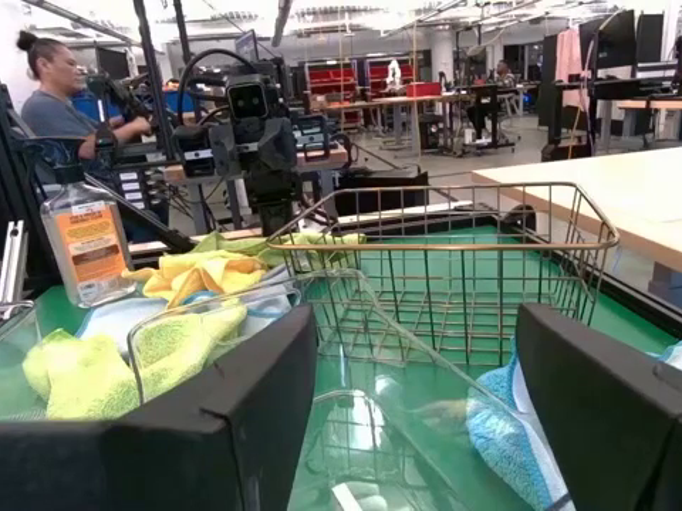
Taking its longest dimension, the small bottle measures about 7.2 in.
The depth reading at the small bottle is 23.2 in.
